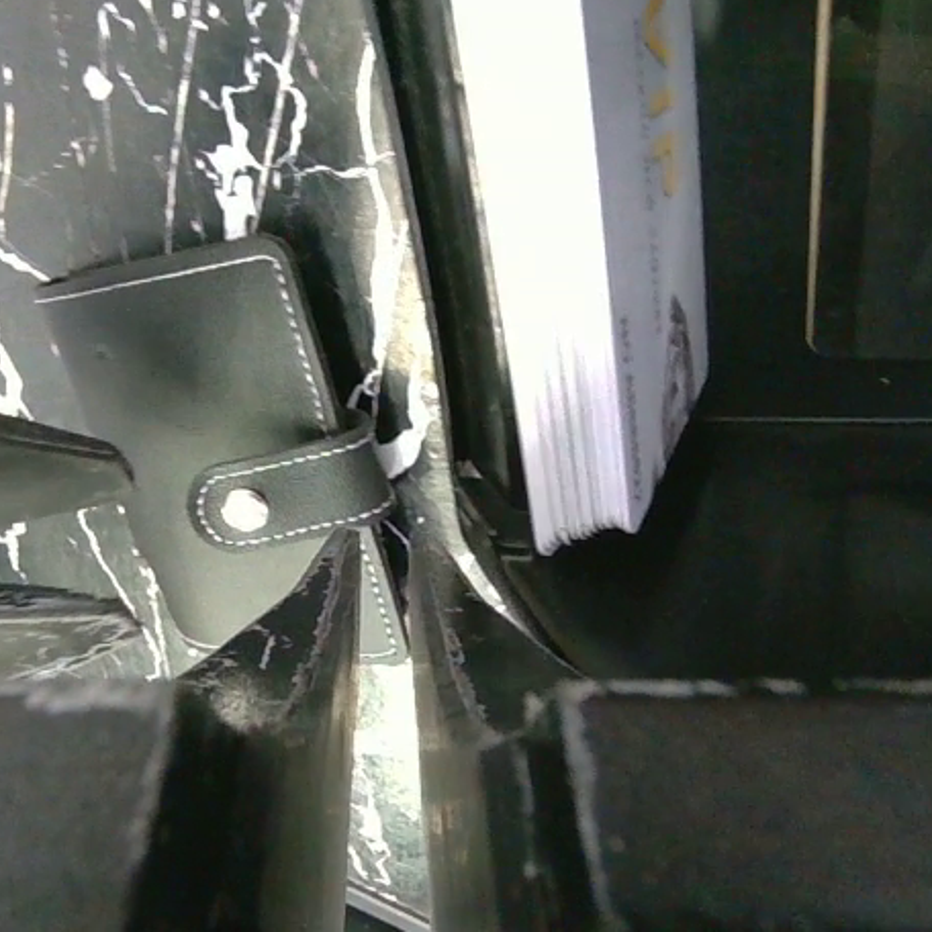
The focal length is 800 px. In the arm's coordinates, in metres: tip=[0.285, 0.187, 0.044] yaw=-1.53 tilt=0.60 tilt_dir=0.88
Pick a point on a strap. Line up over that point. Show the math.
Strap: at (328, 483)
Where the gripper would land: (458, 472)
Offset right in the image ≈ -0.021 m
Offset up in the image ≈ 0.003 m
Image right, in the arm's axes = (cos(yaw), sin(yaw)) = (cos(-1.53), sin(-1.53)) = (0.041, -0.999)
Image up, in the arm's axes = (-sin(yaw), cos(yaw)) = (0.999, 0.041)
Move = offset right × image right + offset up × image up = -0.021 × (0.041, -0.999) + 0.003 × (0.999, 0.041) = (0.002, 0.021) m
Goal = tip + move = (0.285, 0.187) + (0.002, 0.021) = (0.287, 0.208) m
Distance to move = √(0.002² + 0.021²) = 0.021 m
Lined up to begin with (within 0.02 m)? 0.021 ≥ 0.02, so no
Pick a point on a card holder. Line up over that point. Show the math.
Card holder: at (191, 348)
Where the gripper would land: (458, 472)
Offset right in the image ≈ -0.057 m
Offset up in the image ≈ 0.025 m
Image right, in the arm's axes = (cos(yaw), sin(yaw)) = (cos(-1.53), sin(-1.53)) = (0.041, -0.999)
Image up, in the arm's axes = (-sin(yaw), cos(yaw)) = (0.999, 0.041)
Move = offset right × image right + offset up × image up = -0.057 × (0.041, -0.999) + 0.025 × (0.999, 0.041) = (0.023, 0.058) m
Goal = tip + move = (0.285, 0.187) + (0.023, 0.058) = (0.308, 0.245) m
Distance to move = √(0.023² + 0.058²) = 0.062 m
Lined up to begin with (within 0.02 m)? 0.062 ≥ 0.02, so no
